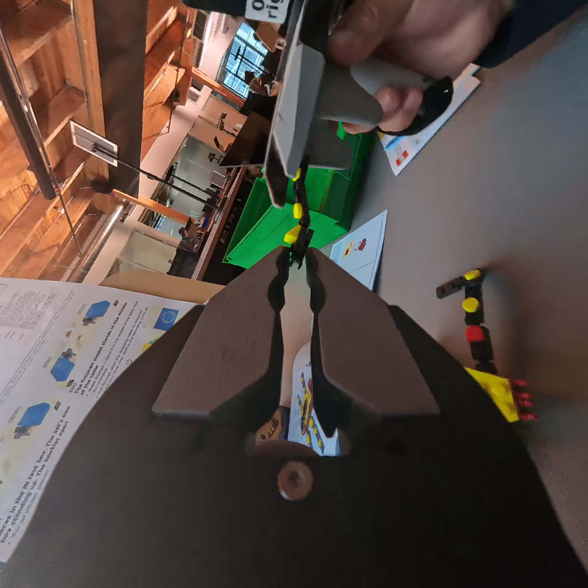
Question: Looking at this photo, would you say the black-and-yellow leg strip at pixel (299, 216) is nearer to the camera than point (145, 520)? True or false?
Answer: False.

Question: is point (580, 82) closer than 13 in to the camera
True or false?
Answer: True.

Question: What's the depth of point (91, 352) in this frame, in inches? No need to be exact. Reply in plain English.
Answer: The distance between the lens and point (91, 352) is 15 in.

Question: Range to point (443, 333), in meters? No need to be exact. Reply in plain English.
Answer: From where the picture was taken, point (443, 333) is about 0.19 m away.

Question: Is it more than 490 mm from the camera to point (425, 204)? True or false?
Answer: False.

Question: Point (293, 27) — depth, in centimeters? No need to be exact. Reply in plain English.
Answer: Point (293, 27) lies at roughly 17 cm from the camera.

